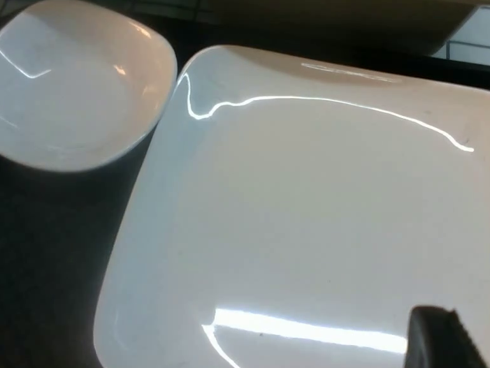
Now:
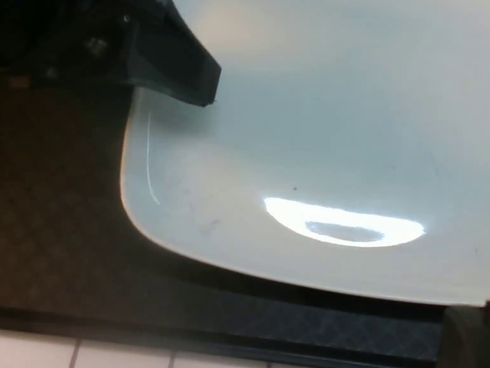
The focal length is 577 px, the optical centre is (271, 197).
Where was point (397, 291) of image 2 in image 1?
out of view
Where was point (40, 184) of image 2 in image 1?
[17, 328]
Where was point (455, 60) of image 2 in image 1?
[418, 221]
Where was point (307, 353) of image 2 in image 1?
out of view
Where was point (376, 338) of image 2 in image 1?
out of view
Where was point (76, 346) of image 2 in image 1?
out of view
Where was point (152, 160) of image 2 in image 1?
[128, 306]
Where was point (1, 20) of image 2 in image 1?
moved
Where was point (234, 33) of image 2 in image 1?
[215, 188]
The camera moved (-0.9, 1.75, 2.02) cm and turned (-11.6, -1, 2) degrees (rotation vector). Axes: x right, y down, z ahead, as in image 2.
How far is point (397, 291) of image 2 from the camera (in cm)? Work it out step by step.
Same point in image 1: out of view, so can't triangulate
Estimated depth ≈ 29.9 cm
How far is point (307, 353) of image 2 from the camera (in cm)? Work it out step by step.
Same point in image 1: out of view, so can't triangulate
Estimated depth ≈ 29.0 cm
